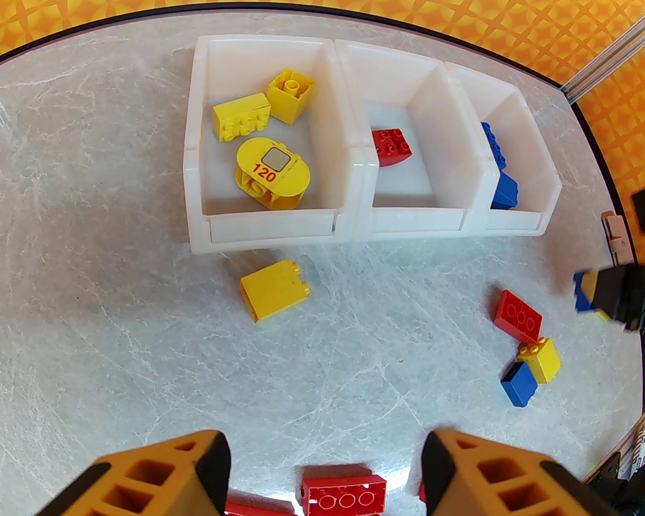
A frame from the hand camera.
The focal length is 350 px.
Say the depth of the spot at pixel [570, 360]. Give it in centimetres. about 34.1 centimetres
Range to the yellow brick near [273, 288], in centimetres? about 24.1 centimetres
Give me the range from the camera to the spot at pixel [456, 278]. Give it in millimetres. about 321 millimetres
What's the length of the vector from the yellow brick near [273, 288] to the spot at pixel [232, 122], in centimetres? about 14.7 centimetres
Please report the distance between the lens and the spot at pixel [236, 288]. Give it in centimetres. about 26.6 centimetres
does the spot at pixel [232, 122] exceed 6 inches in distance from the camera yes
